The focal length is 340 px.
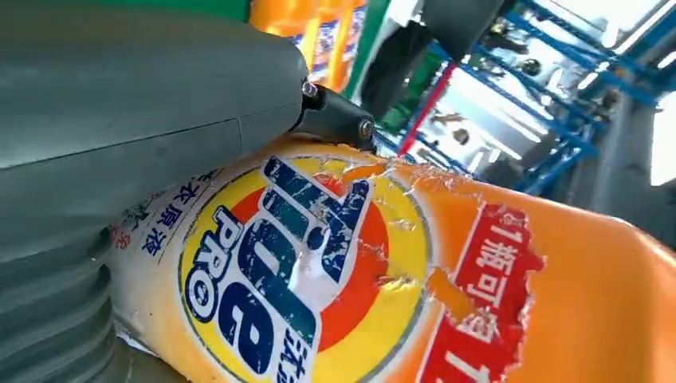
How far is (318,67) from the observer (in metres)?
0.491

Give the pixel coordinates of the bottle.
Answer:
(383, 279)
